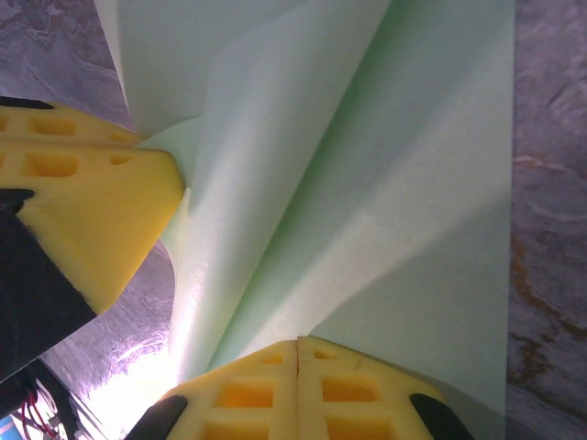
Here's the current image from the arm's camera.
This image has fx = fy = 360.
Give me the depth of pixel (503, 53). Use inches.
1.9in
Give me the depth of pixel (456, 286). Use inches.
2.5in
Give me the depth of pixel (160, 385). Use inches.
6.5in
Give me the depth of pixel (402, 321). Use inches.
2.8in
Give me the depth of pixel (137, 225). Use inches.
3.5in
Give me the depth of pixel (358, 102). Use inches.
2.5in
